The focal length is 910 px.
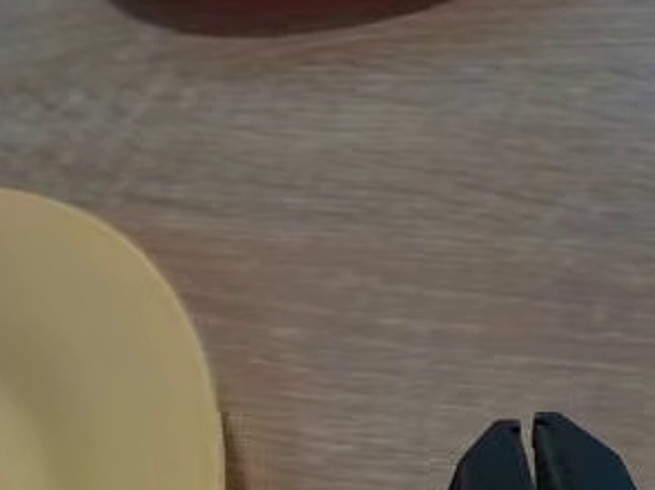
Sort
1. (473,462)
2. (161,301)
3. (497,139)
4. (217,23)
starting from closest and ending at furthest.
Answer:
(473,462)
(161,301)
(497,139)
(217,23)

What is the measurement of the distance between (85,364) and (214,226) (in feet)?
0.18

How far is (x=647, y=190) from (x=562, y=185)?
0.053 feet

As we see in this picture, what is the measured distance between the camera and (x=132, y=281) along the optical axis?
0.534 feet

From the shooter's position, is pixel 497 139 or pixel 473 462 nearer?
pixel 473 462

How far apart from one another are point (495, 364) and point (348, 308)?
0.03 metres

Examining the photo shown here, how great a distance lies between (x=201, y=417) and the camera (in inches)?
5.32

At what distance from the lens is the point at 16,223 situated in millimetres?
187

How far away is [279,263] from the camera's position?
0.612 feet

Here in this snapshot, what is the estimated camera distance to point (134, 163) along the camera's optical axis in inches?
8.93

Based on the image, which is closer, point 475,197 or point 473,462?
point 473,462

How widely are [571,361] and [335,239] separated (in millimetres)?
58

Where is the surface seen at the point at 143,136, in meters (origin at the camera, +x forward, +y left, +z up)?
(0.234, 0.044, 0.026)

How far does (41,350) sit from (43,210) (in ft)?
0.11

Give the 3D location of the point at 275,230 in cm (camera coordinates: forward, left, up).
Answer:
(19.4, 1.0, 0.3)

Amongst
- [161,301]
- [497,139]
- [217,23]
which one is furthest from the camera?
[217,23]

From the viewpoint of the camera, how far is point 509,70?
207mm

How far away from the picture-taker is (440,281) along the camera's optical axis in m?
0.17

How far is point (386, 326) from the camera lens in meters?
0.17

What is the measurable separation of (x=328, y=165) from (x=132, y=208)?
4.7 centimetres

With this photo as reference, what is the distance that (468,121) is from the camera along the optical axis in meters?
0.20

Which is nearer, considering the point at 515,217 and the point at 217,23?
the point at 515,217

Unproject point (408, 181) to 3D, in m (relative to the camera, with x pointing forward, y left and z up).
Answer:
(0.191, -0.017, 0.013)
